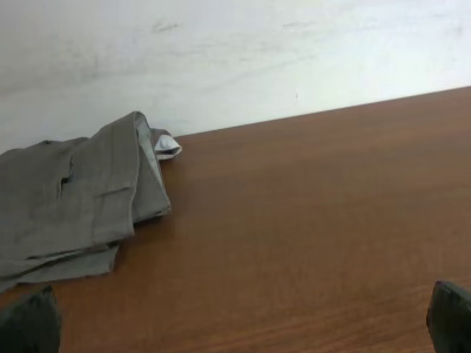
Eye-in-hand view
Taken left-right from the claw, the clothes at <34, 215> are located 0.23 metres to the left.
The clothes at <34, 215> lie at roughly 0.41 metres from the camera.
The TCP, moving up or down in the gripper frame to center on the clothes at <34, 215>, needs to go 0.15 metres down.
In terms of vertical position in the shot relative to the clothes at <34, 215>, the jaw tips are further down.
